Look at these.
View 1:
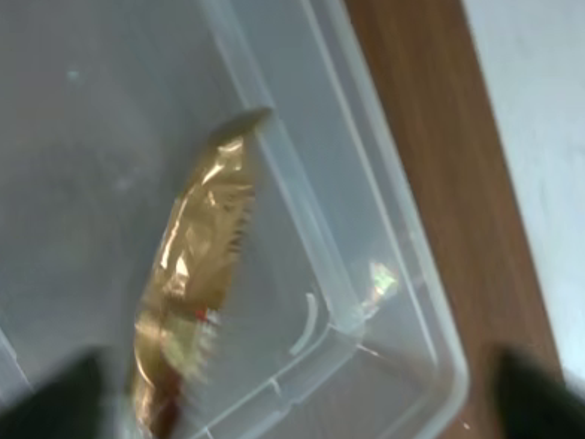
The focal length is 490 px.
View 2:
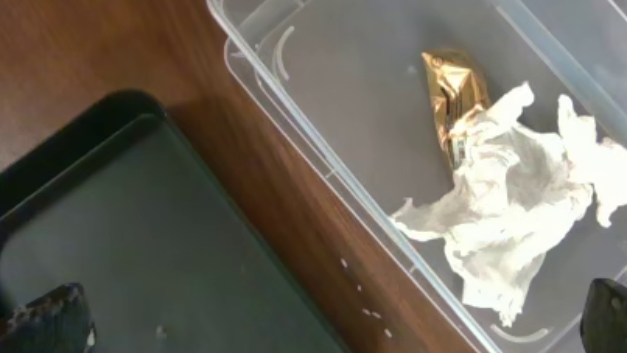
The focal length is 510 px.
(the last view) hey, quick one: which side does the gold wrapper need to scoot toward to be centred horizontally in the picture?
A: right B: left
B
